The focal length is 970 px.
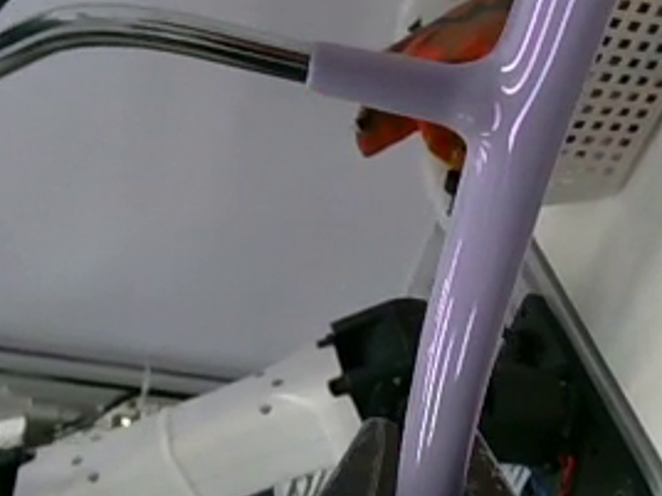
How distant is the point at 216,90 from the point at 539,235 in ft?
0.935

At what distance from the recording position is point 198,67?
0.778 metres

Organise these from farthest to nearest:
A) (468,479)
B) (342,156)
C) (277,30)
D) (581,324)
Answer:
(342,156)
(277,30)
(581,324)
(468,479)

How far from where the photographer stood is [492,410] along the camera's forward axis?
1.819ft

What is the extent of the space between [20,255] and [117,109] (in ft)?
0.521

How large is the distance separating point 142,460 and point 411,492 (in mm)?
461

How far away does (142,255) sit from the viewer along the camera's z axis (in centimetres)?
86.3

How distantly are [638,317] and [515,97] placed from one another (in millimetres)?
493

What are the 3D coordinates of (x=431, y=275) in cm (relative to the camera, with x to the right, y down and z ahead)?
(9.1, 2.5, 86.5)

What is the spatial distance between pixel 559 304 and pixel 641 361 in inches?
4.18

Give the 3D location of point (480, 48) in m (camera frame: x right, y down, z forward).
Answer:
(0.083, -0.110, 0.535)

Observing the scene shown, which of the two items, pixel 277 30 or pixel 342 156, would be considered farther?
pixel 342 156

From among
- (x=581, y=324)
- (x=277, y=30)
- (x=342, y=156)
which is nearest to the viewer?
(x=581, y=324)

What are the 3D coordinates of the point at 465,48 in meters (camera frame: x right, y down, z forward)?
(0.076, -0.111, 0.542)

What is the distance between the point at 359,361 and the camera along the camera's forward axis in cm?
54.8

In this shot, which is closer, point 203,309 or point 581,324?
point 581,324

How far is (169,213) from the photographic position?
0.845 metres

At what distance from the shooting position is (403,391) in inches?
20.89

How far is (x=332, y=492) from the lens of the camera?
0.110 metres

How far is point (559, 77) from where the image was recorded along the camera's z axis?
0.080 m

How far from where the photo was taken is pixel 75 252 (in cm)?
85.3

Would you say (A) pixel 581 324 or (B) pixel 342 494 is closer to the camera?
(B) pixel 342 494

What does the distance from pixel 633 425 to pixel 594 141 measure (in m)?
0.163
